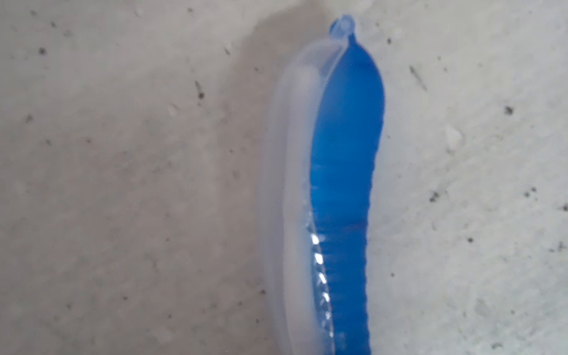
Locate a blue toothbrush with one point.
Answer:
(345, 149)

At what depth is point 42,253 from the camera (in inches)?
3.85

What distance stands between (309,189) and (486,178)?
0.048 meters

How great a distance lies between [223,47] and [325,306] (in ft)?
0.199

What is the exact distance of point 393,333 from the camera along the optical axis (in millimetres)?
97

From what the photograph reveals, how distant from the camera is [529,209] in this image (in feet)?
0.311

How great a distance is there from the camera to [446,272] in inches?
3.78

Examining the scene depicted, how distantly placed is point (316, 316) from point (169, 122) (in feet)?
0.177

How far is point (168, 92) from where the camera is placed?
95 millimetres

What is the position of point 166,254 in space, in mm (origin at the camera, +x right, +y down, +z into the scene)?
(-27, 17, 97)

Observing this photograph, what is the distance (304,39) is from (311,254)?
0.157 ft

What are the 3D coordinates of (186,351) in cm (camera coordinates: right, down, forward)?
(-2.3, 4.0, 9.8)

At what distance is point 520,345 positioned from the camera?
0.317ft

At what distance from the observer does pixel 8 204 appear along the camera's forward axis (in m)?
0.097

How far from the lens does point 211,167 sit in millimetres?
96
